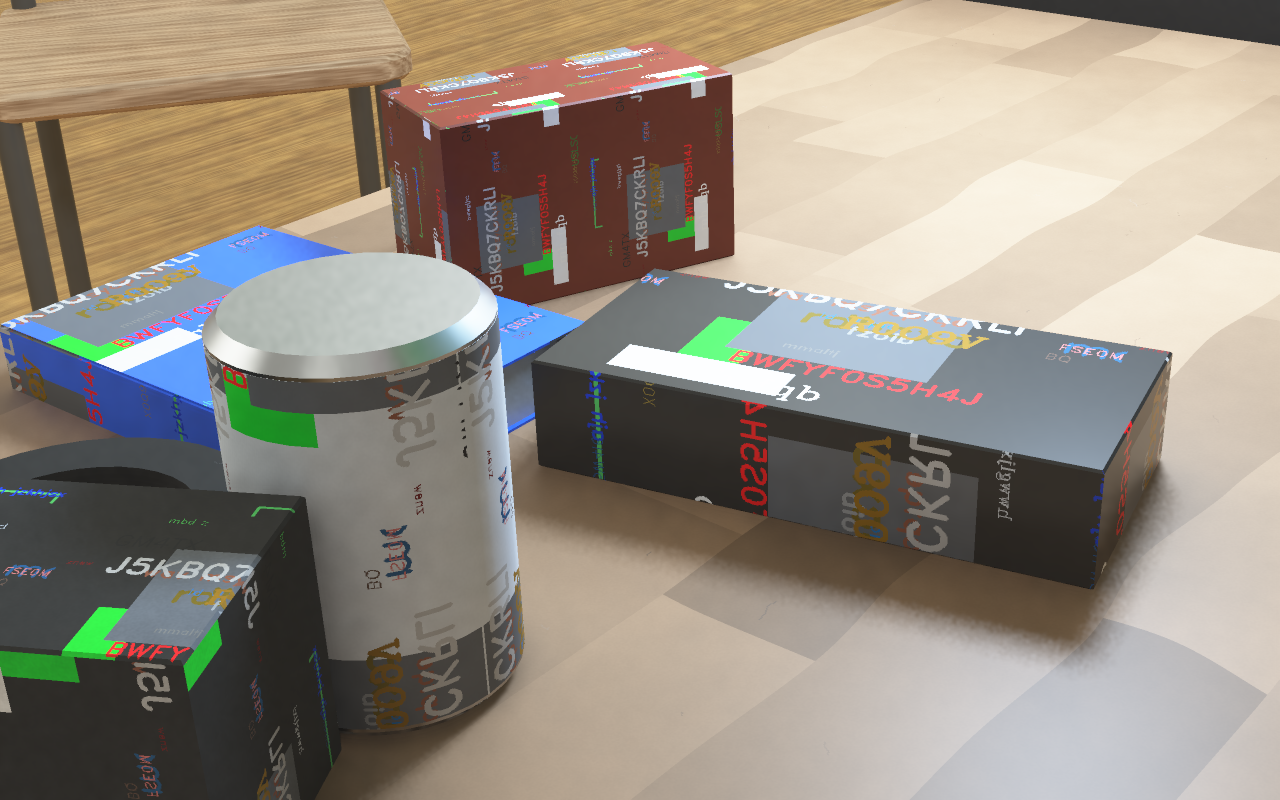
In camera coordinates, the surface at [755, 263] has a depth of 73.3 centimeters.
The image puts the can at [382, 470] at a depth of 40.8 centimeters.
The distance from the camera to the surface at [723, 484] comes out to 54.2 centimeters.
